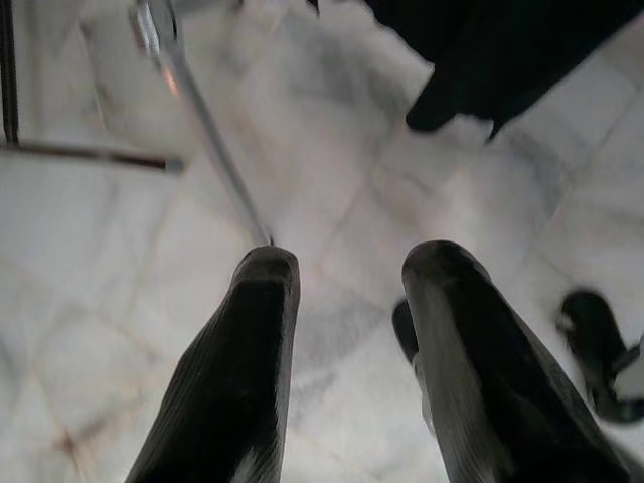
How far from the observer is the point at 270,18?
0.680m

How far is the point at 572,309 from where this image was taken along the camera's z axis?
61.3cm

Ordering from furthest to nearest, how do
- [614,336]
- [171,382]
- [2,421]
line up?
[2,421] > [614,336] > [171,382]

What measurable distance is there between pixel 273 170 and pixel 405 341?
1.126ft

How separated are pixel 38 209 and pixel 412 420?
742mm

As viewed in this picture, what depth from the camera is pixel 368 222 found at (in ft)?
2.132

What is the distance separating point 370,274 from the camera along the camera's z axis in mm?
646

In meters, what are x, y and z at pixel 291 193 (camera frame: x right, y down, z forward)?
(-0.056, -0.081, 0.661)

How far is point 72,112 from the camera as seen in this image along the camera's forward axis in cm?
74.6

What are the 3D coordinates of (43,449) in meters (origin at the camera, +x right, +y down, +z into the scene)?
(-0.472, 0.343, 0.679)

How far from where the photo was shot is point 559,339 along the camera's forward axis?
0.620 m

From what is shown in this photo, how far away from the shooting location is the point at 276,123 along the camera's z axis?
66.9 cm

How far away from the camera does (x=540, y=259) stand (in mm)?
628

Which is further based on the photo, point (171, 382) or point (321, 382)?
point (321, 382)

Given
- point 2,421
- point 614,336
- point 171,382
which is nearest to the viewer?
point 171,382

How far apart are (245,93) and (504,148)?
429 mm

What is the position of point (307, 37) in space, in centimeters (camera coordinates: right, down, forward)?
(-3.1, -34.2, 67.2)

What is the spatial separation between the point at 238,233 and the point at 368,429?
37.0 cm

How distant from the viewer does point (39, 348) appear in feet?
2.271

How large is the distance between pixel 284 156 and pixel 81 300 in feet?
1.393

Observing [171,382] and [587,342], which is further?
[587,342]

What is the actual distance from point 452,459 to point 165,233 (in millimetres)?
670
